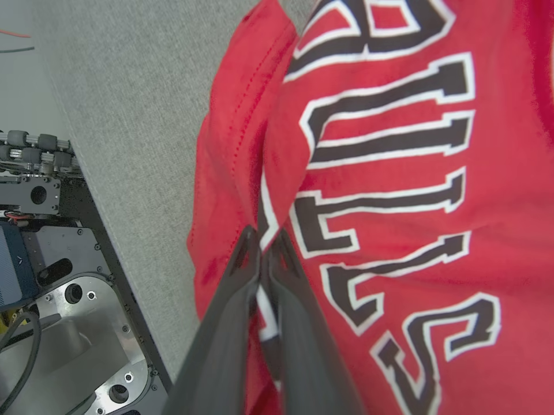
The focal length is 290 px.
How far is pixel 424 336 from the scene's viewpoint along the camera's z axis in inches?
5.03

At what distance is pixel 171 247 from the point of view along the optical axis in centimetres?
14.2

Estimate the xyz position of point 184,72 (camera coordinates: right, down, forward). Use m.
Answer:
(-0.048, -0.070, 0.143)

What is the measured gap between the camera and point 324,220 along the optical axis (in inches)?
4.95

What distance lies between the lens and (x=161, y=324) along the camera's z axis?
14.3 centimetres

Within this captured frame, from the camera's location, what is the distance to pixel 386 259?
0.13 meters

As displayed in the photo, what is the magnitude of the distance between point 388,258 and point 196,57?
0.14 meters

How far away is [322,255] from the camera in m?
0.13

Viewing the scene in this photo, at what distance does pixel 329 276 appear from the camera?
0.418ft

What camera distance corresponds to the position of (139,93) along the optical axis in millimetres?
146

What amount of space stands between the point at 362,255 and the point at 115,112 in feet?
0.48

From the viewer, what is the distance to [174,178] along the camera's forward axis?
0.468ft

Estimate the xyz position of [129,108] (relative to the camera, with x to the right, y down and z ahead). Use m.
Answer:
(-0.080, -0.054, 0.146)

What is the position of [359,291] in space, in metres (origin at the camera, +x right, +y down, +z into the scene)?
(0.036, 0.037, 0.128)
